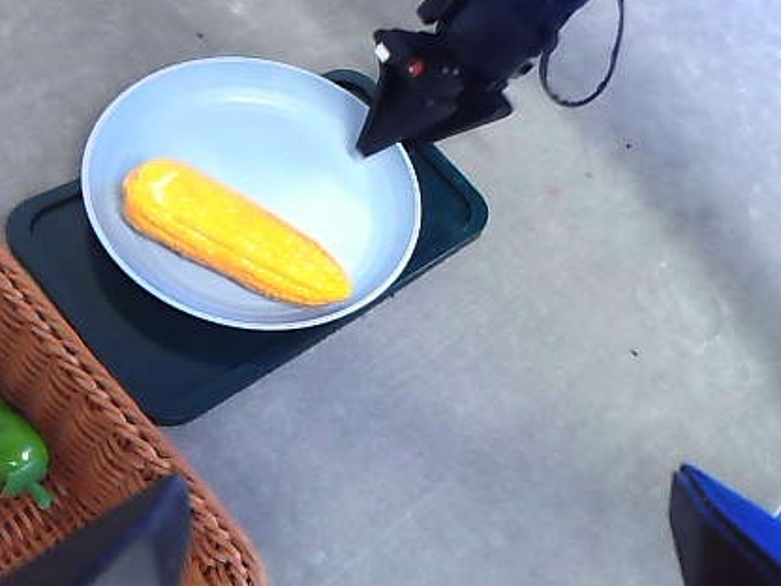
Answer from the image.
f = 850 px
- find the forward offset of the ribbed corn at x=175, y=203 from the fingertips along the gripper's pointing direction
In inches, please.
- It's 14.8in.
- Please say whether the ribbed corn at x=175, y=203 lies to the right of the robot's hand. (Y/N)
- N.
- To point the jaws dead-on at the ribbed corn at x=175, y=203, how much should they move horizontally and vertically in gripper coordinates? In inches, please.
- It's 5.9in to the left and 2.2in down in the gripper's frame.
